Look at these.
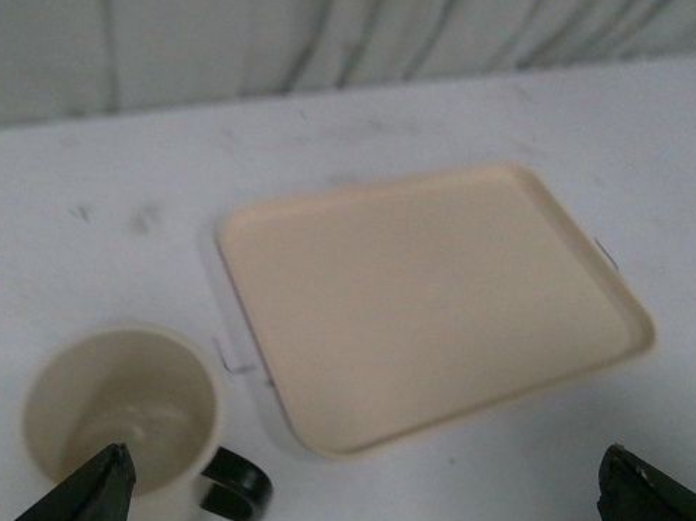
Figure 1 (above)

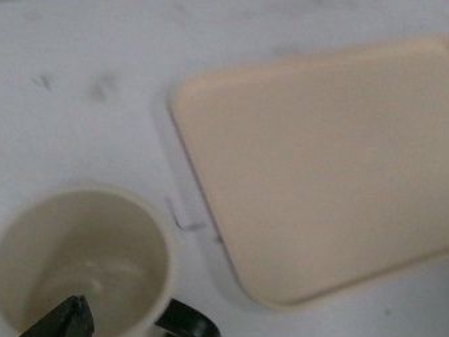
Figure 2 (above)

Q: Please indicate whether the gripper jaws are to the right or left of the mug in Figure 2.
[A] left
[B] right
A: [B] right
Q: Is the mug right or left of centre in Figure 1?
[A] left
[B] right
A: [A] left
